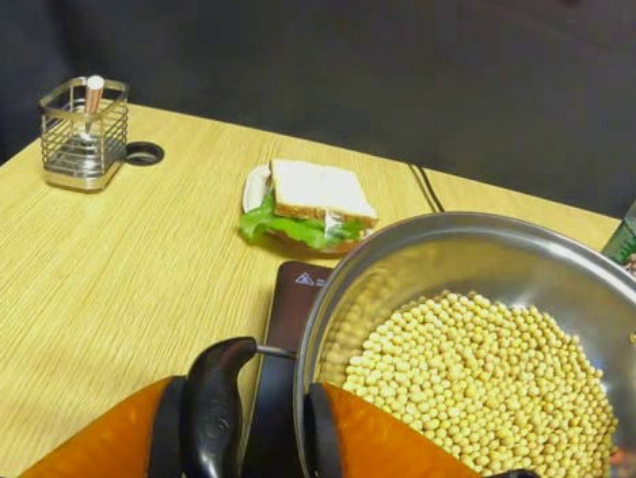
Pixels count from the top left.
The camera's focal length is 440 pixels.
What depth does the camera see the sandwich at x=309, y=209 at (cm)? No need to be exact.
The depth is 41 cm.
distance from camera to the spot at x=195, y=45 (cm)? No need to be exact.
I'd say 58 cm.
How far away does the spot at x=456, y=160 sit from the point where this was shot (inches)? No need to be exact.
Its depth is about 28 in.
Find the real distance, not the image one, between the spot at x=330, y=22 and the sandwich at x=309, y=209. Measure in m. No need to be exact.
Around 0.35 m, point to point.
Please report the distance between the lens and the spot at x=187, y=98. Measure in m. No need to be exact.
Somewhere near 0.64 m.
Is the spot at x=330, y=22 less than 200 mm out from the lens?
no
